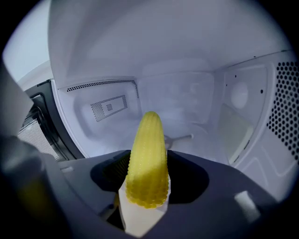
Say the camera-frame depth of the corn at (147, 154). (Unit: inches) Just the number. 3.1
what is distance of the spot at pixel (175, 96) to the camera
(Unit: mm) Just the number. 241
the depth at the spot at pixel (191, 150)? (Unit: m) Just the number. 0.134
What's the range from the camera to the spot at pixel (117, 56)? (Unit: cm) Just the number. 10.5
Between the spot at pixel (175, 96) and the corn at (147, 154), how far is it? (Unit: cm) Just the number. 22.6
